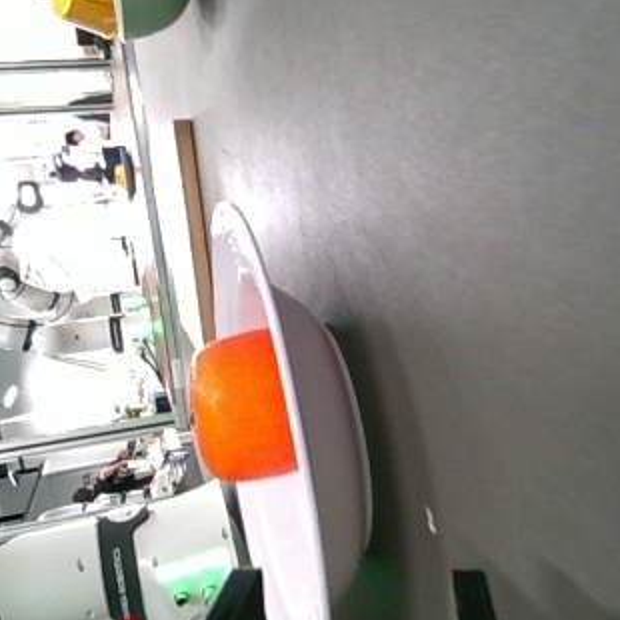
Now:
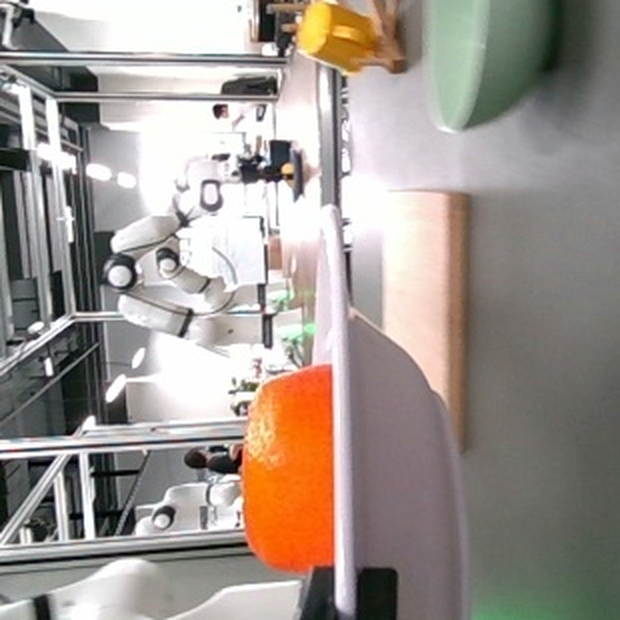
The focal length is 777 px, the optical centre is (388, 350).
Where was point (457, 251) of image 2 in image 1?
[189, 174]
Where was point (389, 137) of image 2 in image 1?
[156, 97]
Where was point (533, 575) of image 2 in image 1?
hidden
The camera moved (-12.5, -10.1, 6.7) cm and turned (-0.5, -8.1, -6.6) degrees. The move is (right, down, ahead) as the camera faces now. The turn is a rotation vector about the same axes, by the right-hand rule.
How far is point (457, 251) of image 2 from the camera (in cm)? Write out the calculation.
Match in image 1: (189, 174)
Lens distortion: small
Corrected for the turn = (189, 174) rotated by (0.5, 8.1, 6.6) degrees = (323, 156)
Parallax in x = 323 − 457 = -134 px
Pixels from centre = 323 − 388 = -65 px
Depth = (focal length × move right − pixels from centre × move ahead) / parallax = (777 × (-12.5) − (-65) × 6.7) / (-134) = (-9712.5 − (-435.5)) / (-134) = -9277 / (-134) = 69.2 cm
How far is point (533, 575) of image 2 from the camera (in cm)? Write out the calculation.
Match in image 1: hidden, so can't triangulate
Depth ≈ 54.6 cm
